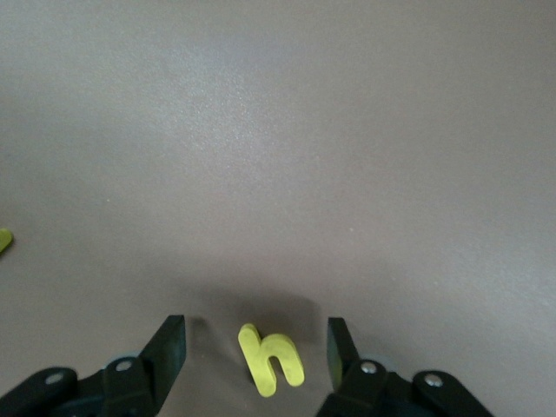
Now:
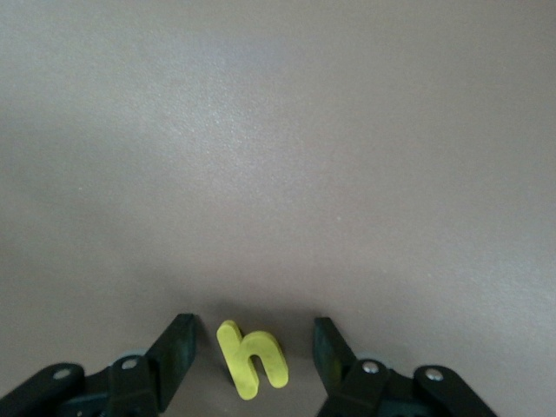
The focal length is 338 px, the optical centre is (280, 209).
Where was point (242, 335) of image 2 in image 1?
[261, 338]
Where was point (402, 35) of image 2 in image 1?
[412, 55]
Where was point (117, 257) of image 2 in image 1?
[144, 266]
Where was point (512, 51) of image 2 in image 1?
[517, 70]
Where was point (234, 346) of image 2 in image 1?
[255, 348]
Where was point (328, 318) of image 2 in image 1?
[341, 318]
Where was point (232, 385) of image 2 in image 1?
[252, 383]
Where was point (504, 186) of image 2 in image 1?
[506, 199]
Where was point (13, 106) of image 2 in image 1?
[45, 124]
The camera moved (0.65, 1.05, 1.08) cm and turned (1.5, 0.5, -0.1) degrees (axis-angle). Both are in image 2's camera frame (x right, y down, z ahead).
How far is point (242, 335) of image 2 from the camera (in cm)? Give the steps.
In image 1: (261, 338)
Lens distortion: small
Without the rotation = (261, 338) rotated by (-1.5, -0.5, 0.1) degrees = (258, 348)
Disparity in x = 258 − 242 = 16 px
Pixels from centre = 258 − 280 = -22 px
Depth = (focal length × move right − pixels from centre × move ahead) ÷ disparity = (338 × 0.65 − (-22) × 1.08) ÷ 16 = (219.7 − (-23.76)) ÷ 16 = 243.46 ÷ 16 = 15.2 cm
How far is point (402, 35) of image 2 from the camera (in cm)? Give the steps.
In image 1: (412, 55)
Lens distortion: small
Without the rotation = (412, 55) rotated by (-1.5, -0.5, 0.1) degrees = (407, 66)
Disparity in y = 66 − 35 = 31 px
Pixels from centre = 66 − 209 = -143 px
Depth = (focal length × move down − pixels from centre × move ahead) ÷ disparity = (338 × 1.05 − (-143) × 1.08) ÷ 31 = (354.9 − (-154.44)) ÷ 31 = 509.34 ÷ 31 = 16.4 cm
